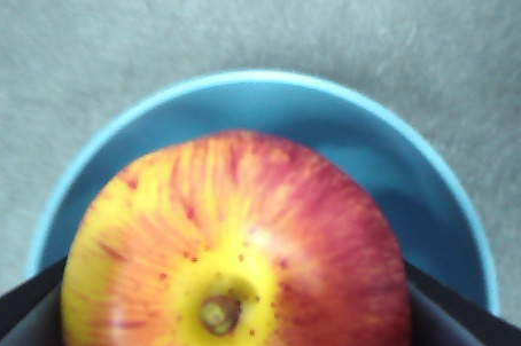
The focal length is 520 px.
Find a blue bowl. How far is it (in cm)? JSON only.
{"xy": [316, 112], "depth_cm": 15.6}
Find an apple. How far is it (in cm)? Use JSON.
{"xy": [234, 268], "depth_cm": 8.7}
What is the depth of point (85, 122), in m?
0.21
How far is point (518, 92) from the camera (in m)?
0.19
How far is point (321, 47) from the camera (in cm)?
19.8
